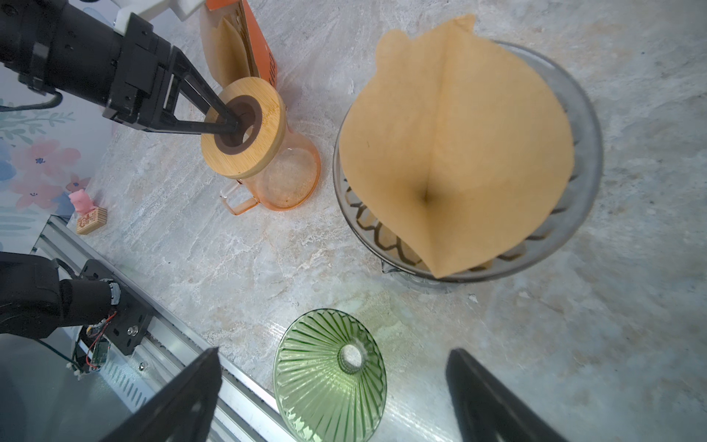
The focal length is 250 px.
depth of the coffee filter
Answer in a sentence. It's 14.3 cm away.
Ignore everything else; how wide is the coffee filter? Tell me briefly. Around 9.6 cm, I'd say.
